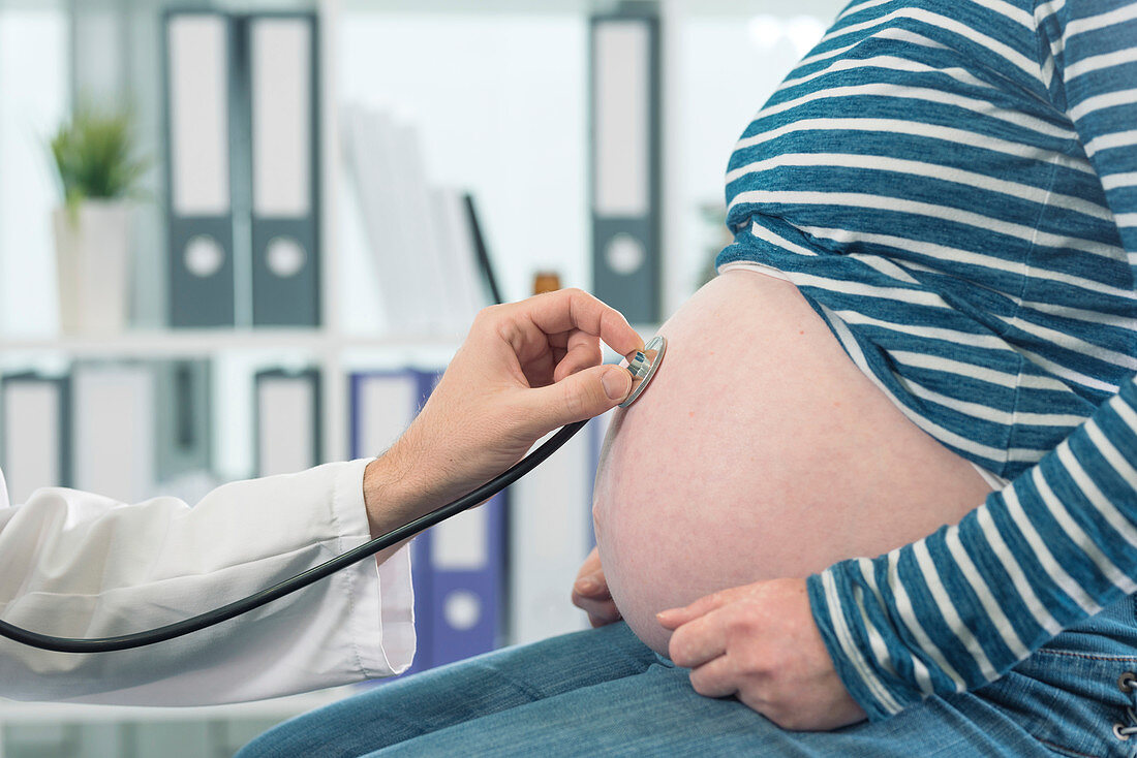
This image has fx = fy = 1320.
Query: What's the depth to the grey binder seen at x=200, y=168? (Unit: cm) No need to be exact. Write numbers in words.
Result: one hundred twenty-eight centimetres
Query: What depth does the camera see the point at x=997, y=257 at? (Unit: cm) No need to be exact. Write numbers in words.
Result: seventy-one centimetres
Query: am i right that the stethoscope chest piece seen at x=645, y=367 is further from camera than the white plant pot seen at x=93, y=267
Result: no
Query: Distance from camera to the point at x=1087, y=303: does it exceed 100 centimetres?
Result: no
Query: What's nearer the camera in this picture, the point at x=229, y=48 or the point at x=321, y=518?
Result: the point at x=321, y=518
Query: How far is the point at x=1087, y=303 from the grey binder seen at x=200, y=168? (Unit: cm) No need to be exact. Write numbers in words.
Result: eighty-seven centimetres
